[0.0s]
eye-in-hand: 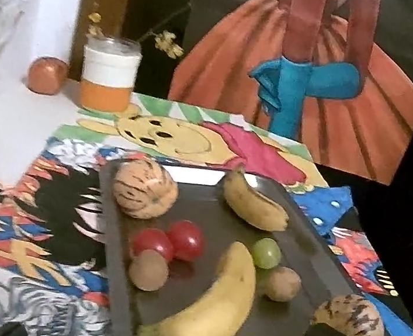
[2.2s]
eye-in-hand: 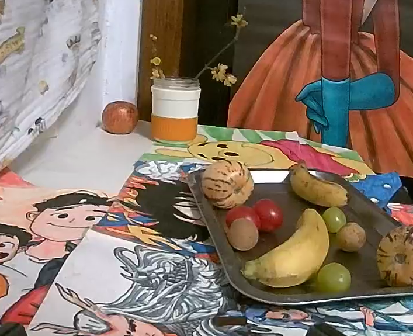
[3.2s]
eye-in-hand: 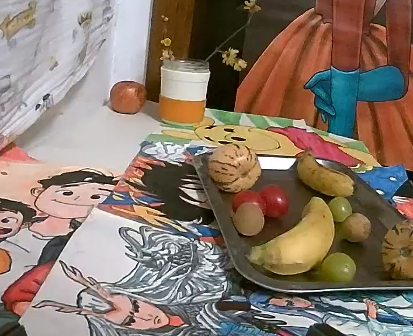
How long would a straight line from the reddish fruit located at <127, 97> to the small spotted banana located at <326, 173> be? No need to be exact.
41 cm.
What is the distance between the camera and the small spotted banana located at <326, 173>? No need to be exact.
49 cm.
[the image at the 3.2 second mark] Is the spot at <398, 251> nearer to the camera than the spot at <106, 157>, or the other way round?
The spot at <398, 251>.
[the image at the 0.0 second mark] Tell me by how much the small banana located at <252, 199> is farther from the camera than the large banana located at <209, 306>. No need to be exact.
17 cm.
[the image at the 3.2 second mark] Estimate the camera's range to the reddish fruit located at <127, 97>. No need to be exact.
76 cm.
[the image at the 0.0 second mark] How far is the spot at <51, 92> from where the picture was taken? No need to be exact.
66 cm.
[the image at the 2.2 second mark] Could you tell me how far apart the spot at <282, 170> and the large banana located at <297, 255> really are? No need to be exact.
27 cm.
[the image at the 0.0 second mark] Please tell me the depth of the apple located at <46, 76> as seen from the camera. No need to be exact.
63 cm.
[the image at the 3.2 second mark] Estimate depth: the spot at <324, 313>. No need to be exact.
27 cm.
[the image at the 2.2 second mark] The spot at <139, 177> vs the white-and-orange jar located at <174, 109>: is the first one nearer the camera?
Yes.
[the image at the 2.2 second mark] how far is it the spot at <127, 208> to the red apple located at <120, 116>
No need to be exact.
36 cm.
